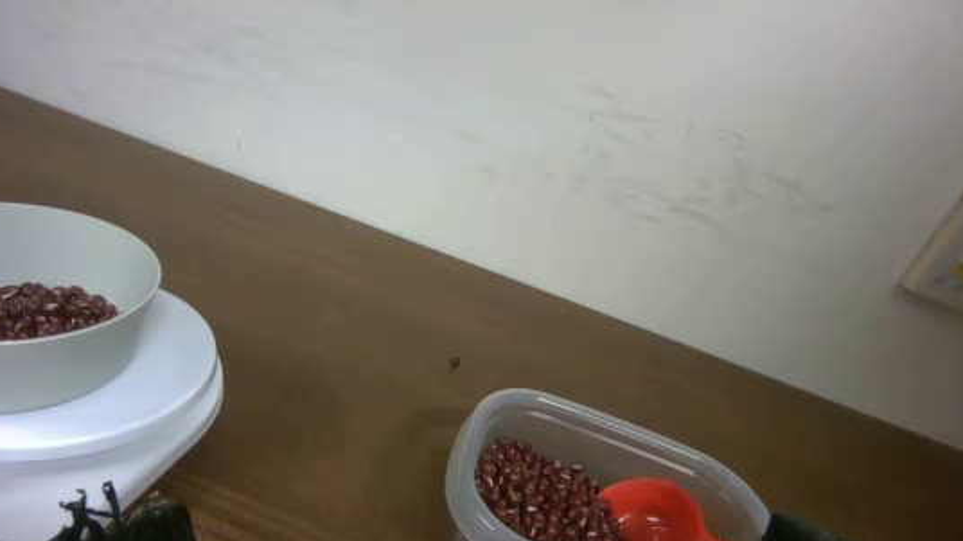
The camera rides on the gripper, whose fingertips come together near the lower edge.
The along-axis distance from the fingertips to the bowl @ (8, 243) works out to 0.21 m.
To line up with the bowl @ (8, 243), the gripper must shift left.
